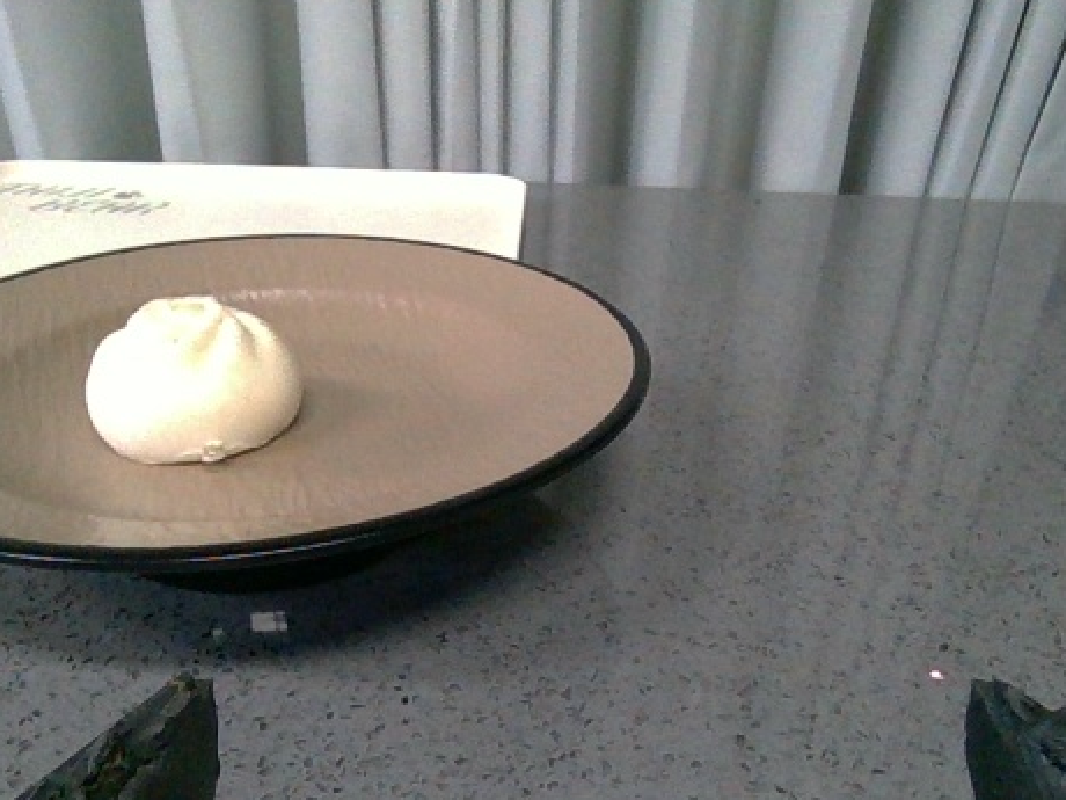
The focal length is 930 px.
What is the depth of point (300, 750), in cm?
19.5
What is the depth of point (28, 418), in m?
0.265
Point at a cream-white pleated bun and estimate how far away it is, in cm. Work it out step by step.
Pixel: (195, 383)
Endpoints: (86, 380), (300, 380)
Size in pixels = 300 - 86 = 214 px
True size ≈ 5.7 cm
Distance = focal length * true size / size in pixels = 930 * 5.7 / 214 = 24.8 cm
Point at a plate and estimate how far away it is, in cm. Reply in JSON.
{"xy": [466, 372], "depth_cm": 30.2}
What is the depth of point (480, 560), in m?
0.258
